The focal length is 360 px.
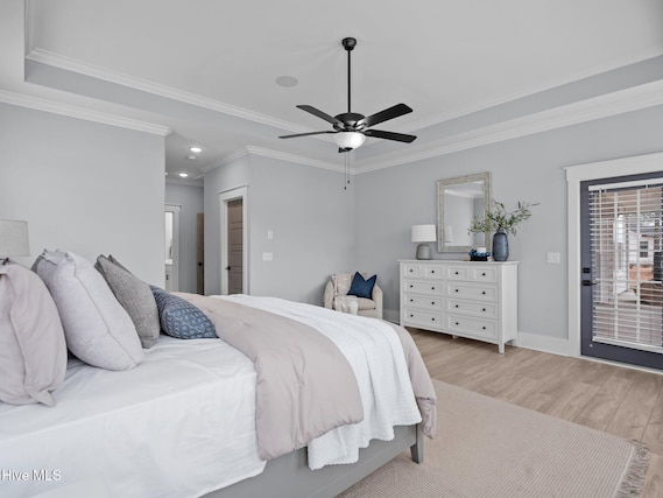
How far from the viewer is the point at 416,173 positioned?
5.41m

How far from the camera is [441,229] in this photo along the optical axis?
16.7 ft

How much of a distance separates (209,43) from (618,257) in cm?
434

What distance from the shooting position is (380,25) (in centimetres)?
278

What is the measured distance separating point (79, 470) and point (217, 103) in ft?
13.0

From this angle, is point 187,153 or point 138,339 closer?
point 138,339

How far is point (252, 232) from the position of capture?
16.6 feet

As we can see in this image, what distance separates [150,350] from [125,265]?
2715 mm

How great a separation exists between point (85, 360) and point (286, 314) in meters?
1.10

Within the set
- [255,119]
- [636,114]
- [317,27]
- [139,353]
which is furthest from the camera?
[255,119]

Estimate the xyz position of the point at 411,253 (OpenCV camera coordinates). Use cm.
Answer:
(121, 7, 548)

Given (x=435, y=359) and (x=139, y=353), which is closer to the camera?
(x=139, y=353)

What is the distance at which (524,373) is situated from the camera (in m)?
3.42

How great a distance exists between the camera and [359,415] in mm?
1568

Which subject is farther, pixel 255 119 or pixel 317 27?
pixel 255 119

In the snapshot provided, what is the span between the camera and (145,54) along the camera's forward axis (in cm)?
316

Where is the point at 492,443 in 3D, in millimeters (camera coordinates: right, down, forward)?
(981, 1188, 2219)

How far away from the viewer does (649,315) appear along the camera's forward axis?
3.47m

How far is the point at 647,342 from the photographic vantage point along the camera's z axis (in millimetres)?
3475

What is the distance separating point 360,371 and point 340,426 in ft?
0.84

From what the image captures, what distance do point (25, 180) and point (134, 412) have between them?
3.40 meters

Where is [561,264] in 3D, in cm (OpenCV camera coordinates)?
(252, 17, 400)

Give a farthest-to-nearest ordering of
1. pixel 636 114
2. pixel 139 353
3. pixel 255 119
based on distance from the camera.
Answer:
1. pixel 255 119
2. pixel 636 114
3. pixel 139 353
